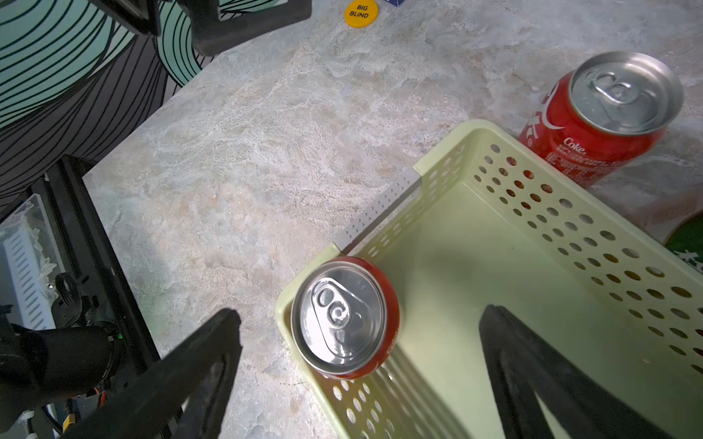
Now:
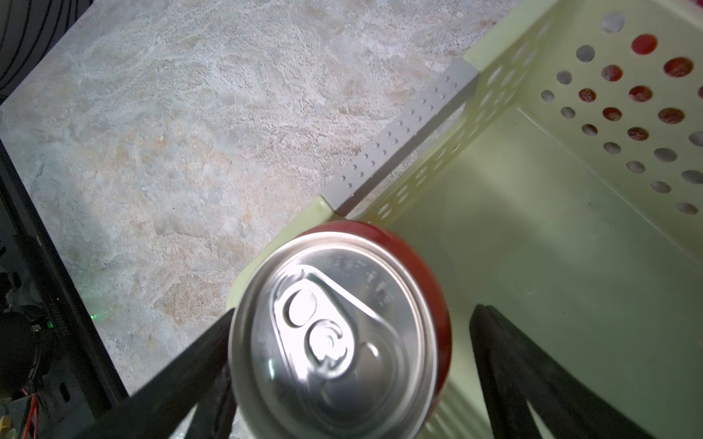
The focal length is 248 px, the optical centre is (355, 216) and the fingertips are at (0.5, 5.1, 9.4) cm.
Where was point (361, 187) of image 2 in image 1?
[358, 236]
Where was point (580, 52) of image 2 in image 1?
[486, 159]
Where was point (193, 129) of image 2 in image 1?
[238, 190]
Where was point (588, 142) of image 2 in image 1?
[505, 207]
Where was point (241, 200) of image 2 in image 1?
[272, 242]
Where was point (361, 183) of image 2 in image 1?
[357, 234]
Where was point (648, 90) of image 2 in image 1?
[521, 183]
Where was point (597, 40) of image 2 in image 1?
[491, 155]
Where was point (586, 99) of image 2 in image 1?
[496, 183]
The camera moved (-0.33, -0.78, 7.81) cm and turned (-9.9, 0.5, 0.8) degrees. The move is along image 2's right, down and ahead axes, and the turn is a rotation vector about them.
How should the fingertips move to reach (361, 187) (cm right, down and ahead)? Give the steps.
In image 1: (358, 236)
Lens distortion: small
Corrected for the turn = (358, 236) rotated by (9.9, -0.5, -0.8) degrees = (356, 193)
Disparity in y = 193 - 187 = 6 px, too small to triangulate
Depth: about 11.1 cm
Right of the camera = (x - centre x) * depth / focal length = (361 - 355) * 11.1 / 248 = 0.3 cm
Down from the camera = (y - centre y) * depth / focal length = (187 - 216) * 11.1 / 248 = -1.3 cm
From the fingertips = (right, down, depth) - fingertips = (0.3, -1.3, 11.1) - (0.5, 5.1, 9.4) = (-0.2, -6.4, 1.7) cm
Between the fingers? no
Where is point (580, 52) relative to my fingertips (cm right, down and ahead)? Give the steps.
In image 1: (486, 159)
Lens distortion: small
Corrected for the turn = (486, 159) rotated by (9.9, -0.5, -0.8) degrees = (490, 110)
Disparity in x = 490 - 580 = -90 px
Pixels from centre = 490 - 355 = 135 px
Depth = (focal length * move right - pixels from centre * move ahead) / disparity = (248 * (-0.33) - 135 * 7.81) / (-90) = (-81.84 - 1054.35) / (-90) = -1136.19 / (-90) = 12.6 cm
Right of the camera: about 11.5 cm
Down from the camera: about -7.8 cm
From the fingertips = (right, down, depth) - fingertips = (11.5, -7.8, 12.6) - (0.5, 5.1, 9.4) = (11.0, -12.9, 3.2) cm
Between the fingers? no
